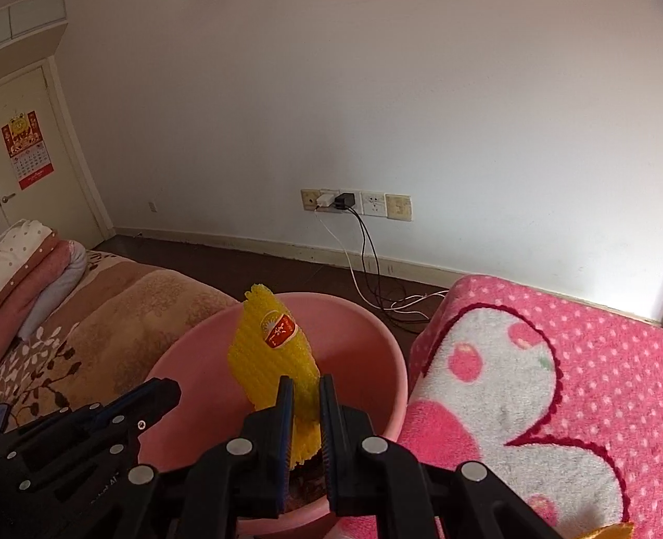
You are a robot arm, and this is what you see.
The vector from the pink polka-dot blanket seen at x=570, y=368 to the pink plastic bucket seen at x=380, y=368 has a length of 6.5 inches.
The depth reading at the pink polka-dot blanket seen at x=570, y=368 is 7.9 inches.
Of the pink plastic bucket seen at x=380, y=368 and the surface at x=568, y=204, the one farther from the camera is the surface at x=568, y=204.
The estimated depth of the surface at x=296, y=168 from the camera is 45.3 inches.
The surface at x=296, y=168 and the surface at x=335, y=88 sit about 14.0 inches from each other.
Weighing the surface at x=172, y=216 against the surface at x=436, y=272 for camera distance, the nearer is the surface at x=436, y=272.
